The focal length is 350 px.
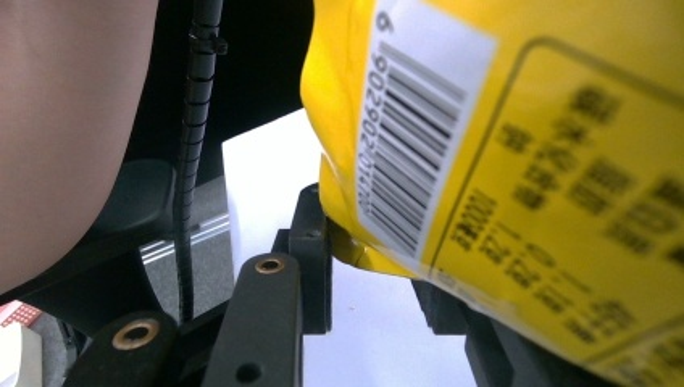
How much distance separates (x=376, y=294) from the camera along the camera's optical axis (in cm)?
22.1

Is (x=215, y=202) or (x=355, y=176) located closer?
(x=355, y=176)

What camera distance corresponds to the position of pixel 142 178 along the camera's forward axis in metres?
0.276

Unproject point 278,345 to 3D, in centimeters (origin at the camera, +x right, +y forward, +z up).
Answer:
(-1.0, 5.8, -2.5)

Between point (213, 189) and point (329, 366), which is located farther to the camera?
point (213, 189)

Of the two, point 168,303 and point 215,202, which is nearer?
point 168,303

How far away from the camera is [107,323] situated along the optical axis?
31.6 centimetres

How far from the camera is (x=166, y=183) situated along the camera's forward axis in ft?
0.895

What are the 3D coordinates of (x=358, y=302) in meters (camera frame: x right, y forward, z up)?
(0.012, 0.221, -0.068)

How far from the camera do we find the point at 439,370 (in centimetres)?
18.2

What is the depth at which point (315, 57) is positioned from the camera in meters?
0.084

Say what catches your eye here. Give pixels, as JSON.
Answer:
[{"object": "snack bag", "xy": [517, 162]}]

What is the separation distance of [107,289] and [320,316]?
0.283 meters

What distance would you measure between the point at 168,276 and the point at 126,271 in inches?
38.95

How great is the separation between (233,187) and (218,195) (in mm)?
1126

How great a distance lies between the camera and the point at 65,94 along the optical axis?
0.144m

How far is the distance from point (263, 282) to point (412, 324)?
0.502 ft

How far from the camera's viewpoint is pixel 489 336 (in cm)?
7.2
